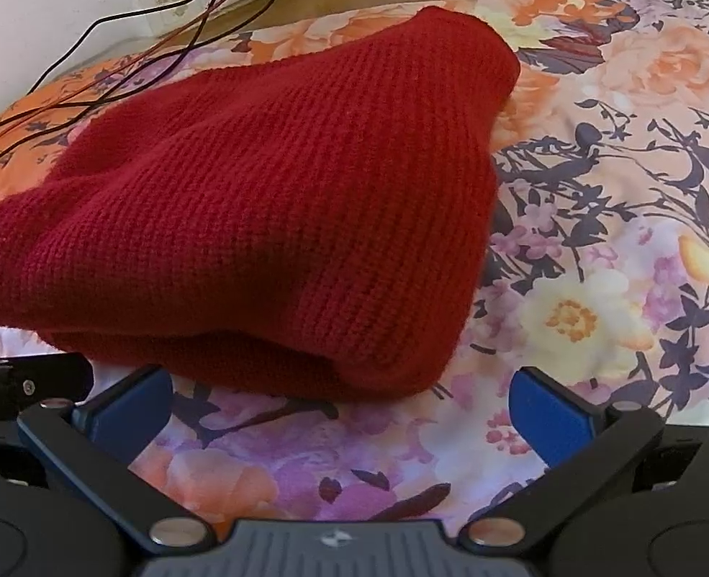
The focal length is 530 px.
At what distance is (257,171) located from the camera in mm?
170

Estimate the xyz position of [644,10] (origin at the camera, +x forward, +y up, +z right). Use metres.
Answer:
(0.382, 0.240, 0.260)

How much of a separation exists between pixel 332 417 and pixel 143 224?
10.7cm

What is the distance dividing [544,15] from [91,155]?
399 mm

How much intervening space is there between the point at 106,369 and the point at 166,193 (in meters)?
0.115

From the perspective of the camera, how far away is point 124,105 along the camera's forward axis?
275mm

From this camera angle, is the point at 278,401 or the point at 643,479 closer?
the point at 643,479

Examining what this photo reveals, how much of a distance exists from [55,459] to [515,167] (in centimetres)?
28.1

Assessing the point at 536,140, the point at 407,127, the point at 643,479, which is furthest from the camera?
the point at 536,140

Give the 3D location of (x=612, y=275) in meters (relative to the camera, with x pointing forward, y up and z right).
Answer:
(0.232, 0.004, 0.120)

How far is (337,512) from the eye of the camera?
0.627 ft

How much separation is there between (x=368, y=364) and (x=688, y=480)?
0.110 meters

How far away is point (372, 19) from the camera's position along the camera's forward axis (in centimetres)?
46.2

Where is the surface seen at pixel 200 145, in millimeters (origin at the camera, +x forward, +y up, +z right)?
(191, 53, -57)

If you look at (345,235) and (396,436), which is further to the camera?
(396,436)

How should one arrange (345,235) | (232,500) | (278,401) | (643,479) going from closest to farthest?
1. (643,479)
2. (345,235)
3. (232,500)
4. (278,401)

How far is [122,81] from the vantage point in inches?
19.95

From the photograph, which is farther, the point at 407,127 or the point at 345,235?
the point at 407,127

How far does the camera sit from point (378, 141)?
6.81 inches

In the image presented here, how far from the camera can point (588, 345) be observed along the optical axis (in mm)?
214

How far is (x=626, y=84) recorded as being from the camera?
1.078ft

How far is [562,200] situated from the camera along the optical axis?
268mm

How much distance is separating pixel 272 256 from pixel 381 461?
9.4 cm
